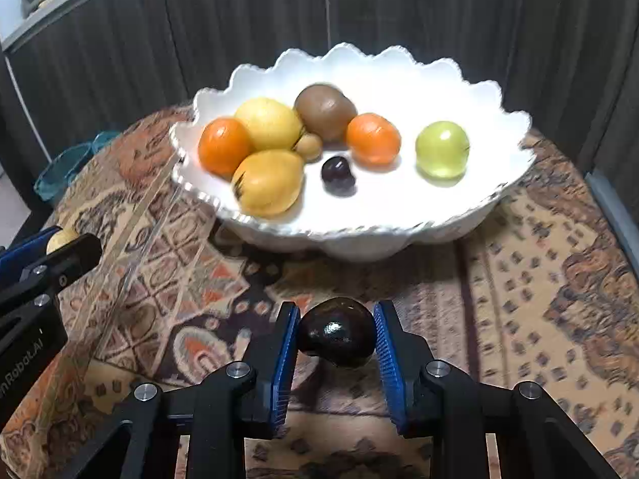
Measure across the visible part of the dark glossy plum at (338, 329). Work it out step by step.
Physical span: about 2.5 cm
Edges: (327, 360), (351, 298)
Span in pixels = sqrt((351 - 327)^2 + (360 - 298)^2) = 66 px
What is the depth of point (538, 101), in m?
0.51
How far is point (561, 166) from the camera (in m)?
0.28
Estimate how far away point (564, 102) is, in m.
0.42
